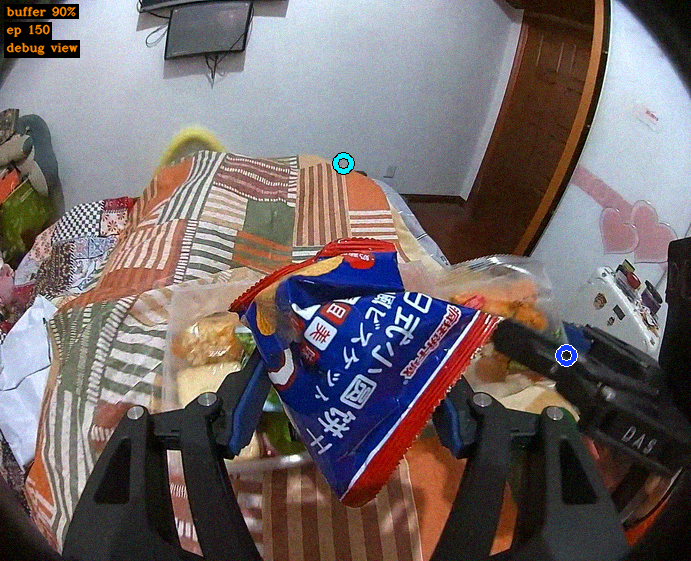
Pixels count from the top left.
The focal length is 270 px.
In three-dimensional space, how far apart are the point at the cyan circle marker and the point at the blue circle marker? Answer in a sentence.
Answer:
I'd say 66.1 inches.
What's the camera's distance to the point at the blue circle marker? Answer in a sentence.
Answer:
It's roughly 3.4 inches from the lens.
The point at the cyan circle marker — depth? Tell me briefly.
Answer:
Maybe 62.0 inches.
